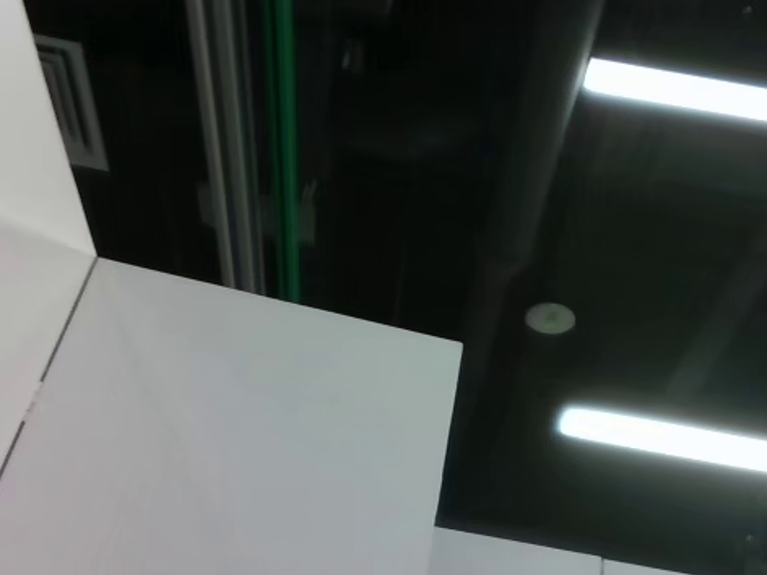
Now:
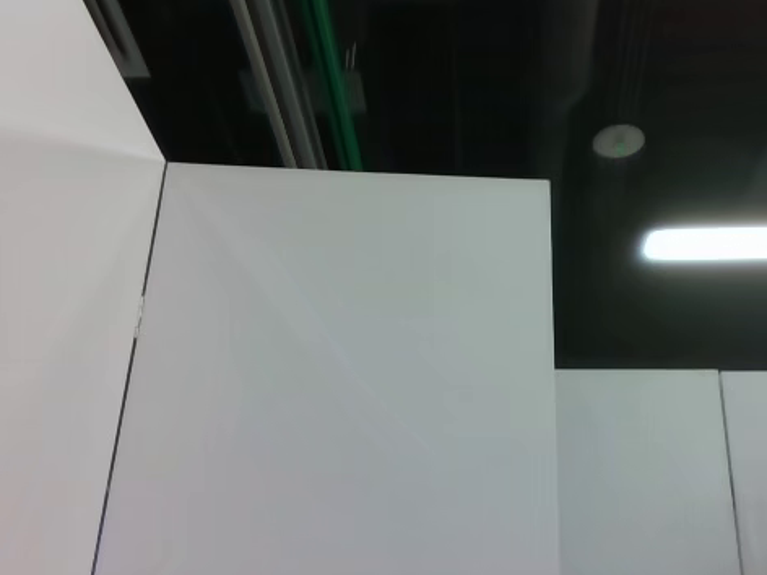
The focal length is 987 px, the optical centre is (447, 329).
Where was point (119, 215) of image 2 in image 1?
[36, 299]
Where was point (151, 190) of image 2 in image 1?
[74, 282]
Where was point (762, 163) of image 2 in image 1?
[681, 365]
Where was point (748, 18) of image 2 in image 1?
[684, 230]
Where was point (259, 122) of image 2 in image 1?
[207, 235]
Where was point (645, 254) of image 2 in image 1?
[561, 428]
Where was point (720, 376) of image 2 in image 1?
[603, 563]
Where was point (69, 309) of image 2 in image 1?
out of view
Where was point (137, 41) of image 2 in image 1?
[104, 137]
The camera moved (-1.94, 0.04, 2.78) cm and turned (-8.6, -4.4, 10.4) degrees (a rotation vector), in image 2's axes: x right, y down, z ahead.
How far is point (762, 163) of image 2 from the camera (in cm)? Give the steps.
Same point in image 1: (681, 365)
Lens distortion: small
With the camera's turn undone = (681, 365) rotated by (8.6, 4.4, -10.4) degrees = (754, 165)
Shift in x = 754 - 762 = -8 px, too small to triangulate
Estimated depth ≈ 411.6 cm
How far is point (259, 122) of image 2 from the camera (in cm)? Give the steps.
Same point in image 1: (207, 235)
Lens distortion: small
With the camera's turn undone = (207, 235) rotated by (8.6, 4.4, -10.4) degrees = (255, 125)
Shift in x = 255 - 259 = -4 px, too small to triangulate
Estimated depth ≈ 320.9 cm
